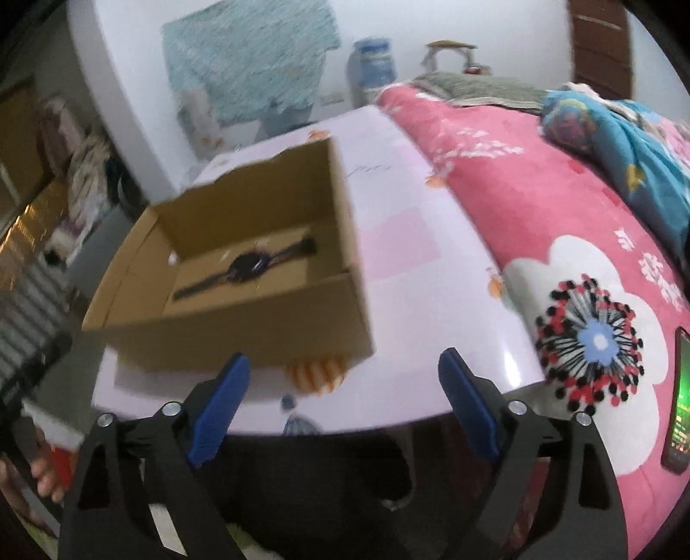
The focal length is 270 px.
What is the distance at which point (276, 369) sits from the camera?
22.0 centimetres

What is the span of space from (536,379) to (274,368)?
219mm

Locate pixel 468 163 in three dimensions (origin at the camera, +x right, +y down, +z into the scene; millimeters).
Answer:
(182, -177, 328)

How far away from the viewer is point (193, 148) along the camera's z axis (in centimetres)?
163.0

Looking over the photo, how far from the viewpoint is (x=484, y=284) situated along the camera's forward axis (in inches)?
8.58

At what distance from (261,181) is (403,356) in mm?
252

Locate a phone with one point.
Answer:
[682,401]

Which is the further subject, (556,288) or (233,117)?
(233,117)

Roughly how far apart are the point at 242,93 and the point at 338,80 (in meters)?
0.717

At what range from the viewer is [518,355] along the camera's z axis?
6.77 inches

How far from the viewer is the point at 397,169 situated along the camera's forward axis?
37.6cm

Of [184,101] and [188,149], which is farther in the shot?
[188,149]

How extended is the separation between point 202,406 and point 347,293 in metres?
0.097

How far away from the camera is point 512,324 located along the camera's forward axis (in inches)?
7.42

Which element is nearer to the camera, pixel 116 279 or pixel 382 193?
pixel 116 279

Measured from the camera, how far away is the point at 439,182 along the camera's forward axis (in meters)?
0.334

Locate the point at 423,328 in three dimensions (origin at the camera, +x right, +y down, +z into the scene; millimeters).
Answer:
(66, 36, 210)

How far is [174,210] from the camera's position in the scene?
29.2 centimetres

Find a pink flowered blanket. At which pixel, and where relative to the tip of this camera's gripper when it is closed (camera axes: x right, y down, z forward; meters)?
(539, 207), offset (0.232, -0.129, 0.114)
